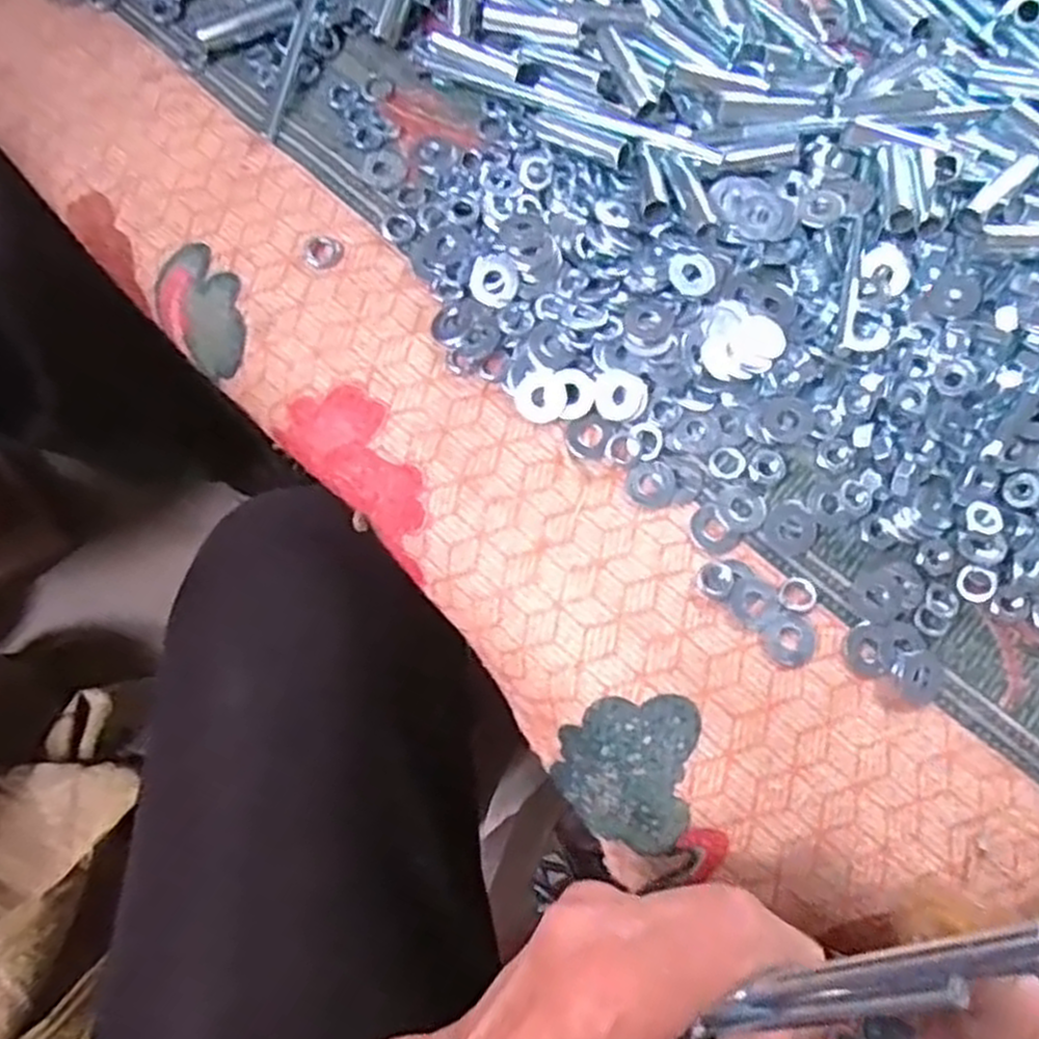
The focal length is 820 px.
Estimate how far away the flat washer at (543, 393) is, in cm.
31.1
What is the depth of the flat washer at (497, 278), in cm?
32.1
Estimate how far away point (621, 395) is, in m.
0.311
